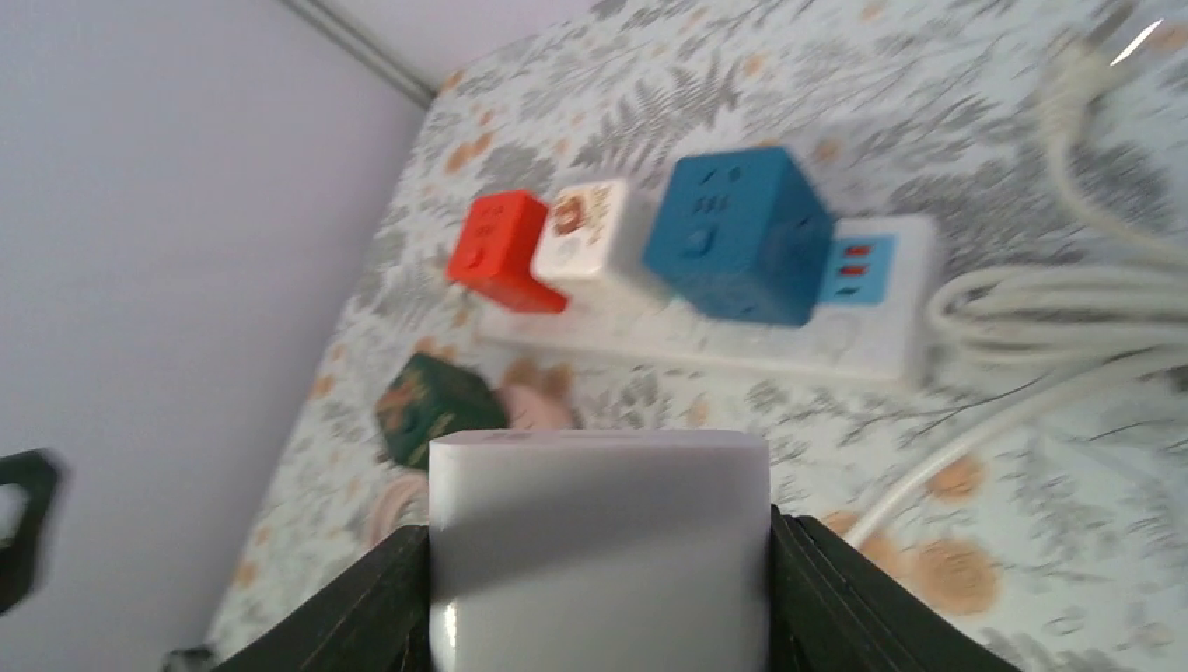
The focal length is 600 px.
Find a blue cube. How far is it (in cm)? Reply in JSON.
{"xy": [736, 231], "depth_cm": 24.7}
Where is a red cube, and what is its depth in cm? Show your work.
Location: (498, 252)
Edge pixels: (487, 196), (512, 311)
Span in the image = sqrt((512 - 487)^2 + (311 - 196)^2) = 118 px
Actual span ≈ 7.6 cm
Distance = focal length * actual span / span in the image = 600 * 7.6 / 118 = 38.6 cm
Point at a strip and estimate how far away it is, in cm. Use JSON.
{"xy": [785, 350], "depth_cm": 27.9}
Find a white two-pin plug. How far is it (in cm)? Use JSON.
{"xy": [600, 546], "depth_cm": 8.4}
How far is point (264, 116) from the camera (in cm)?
67.7
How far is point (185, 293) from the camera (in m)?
0.63
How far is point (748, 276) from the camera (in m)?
0.24
